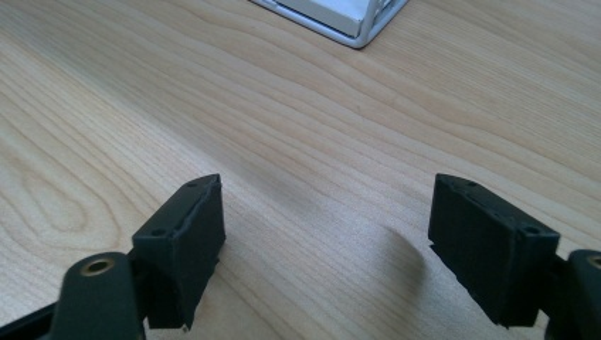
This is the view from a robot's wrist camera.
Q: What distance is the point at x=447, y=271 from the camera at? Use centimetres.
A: Estimated at 12.2cm.
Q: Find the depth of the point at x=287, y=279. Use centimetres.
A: 11.5cm or so.
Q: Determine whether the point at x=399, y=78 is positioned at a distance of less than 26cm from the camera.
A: Yes.
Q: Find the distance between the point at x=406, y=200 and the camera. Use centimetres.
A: The depth is 13.7cm.
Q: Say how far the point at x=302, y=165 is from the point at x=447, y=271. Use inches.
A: 2.9in or so.
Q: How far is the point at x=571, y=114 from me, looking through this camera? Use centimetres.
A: 17.8cm or so.
